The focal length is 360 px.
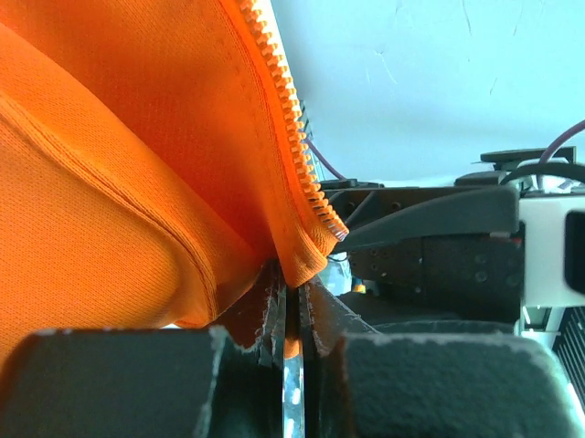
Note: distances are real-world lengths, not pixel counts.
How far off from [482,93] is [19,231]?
2.322 ft

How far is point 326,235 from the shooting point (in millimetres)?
113

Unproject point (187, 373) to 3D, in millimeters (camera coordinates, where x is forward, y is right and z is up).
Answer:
(31, -9, -13)

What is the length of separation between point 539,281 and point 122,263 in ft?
0.636

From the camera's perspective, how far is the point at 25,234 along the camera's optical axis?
0.105 m

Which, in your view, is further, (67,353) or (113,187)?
(113,187)

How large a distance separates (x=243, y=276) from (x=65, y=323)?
60mm

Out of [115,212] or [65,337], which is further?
[115,212]

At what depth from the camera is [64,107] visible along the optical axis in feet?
0.342

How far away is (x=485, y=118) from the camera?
65.6cm

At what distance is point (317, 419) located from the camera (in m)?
0.054

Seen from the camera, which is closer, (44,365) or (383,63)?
(44,365)

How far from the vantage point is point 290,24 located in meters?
0.621

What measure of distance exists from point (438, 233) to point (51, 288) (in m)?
0.165

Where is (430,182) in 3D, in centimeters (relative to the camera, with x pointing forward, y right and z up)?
(77.7, 30.0, 8.8)

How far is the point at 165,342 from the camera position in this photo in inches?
1.31

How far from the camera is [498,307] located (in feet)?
0.601
